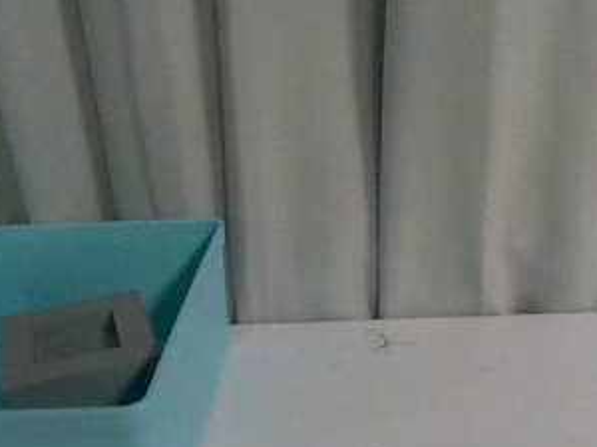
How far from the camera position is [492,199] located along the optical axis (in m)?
0.583

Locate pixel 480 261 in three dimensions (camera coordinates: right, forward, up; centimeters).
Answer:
(14.2, 61.1, -3.0)

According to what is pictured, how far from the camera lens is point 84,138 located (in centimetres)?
59.0

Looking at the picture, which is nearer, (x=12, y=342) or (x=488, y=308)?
(x=12, y=342)

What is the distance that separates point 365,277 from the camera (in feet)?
2.075

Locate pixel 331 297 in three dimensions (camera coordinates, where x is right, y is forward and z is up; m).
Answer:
(0.027, 0.639, -0.060)

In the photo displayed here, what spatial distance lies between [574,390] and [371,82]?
260 mm

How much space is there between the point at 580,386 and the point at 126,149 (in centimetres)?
36.4

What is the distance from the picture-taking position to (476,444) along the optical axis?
496 mm

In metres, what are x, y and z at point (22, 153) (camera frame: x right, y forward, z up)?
(-0.193, 0.587, 0.047)

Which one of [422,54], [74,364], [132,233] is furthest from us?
[132,233]

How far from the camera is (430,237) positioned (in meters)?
0.605

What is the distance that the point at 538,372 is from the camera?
1.845ft

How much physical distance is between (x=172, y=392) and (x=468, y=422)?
0.204 metres

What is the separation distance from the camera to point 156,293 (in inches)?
24.06

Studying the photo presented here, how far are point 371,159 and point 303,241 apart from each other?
8.3 centimetres

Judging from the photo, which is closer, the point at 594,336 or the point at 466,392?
the point at 466,392

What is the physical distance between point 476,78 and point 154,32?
0.212 m

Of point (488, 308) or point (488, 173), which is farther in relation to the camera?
point (488, 308)

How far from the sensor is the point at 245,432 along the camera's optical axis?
0.526 metres

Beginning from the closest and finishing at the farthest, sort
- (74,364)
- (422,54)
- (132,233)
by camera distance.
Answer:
(74,364) → (422,54) → (132,233)

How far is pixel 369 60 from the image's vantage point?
1.841ft

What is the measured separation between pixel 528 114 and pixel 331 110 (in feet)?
0.456
